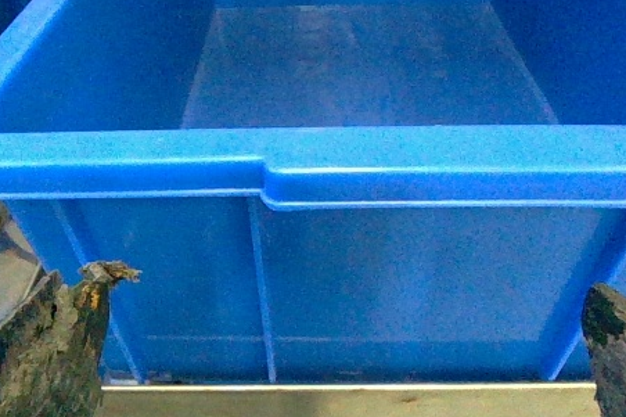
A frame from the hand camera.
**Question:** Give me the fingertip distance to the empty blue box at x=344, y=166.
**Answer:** 6.1 cm

